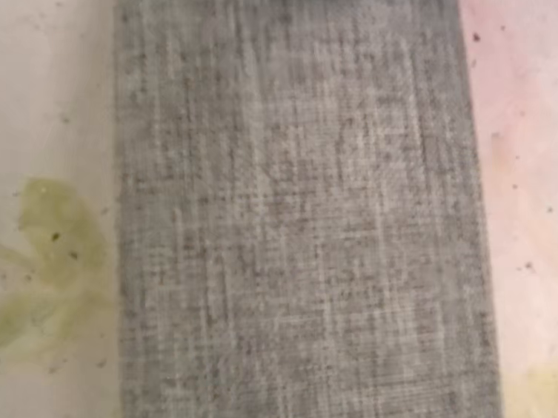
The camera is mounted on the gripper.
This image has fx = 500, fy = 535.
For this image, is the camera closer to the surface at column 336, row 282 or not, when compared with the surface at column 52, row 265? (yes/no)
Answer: Yes.
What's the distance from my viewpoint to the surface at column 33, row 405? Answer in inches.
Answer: 4.1 in.
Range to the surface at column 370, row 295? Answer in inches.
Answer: 2.7 in.
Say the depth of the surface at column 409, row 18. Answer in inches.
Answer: 3.0 in.
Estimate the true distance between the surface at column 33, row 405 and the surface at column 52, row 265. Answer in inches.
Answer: 1.0 in.
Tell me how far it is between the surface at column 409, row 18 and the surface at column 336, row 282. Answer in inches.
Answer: 1.5 in.
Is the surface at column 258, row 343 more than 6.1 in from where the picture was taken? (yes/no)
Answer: No.
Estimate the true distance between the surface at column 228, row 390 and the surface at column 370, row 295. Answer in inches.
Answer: 0.9 in.
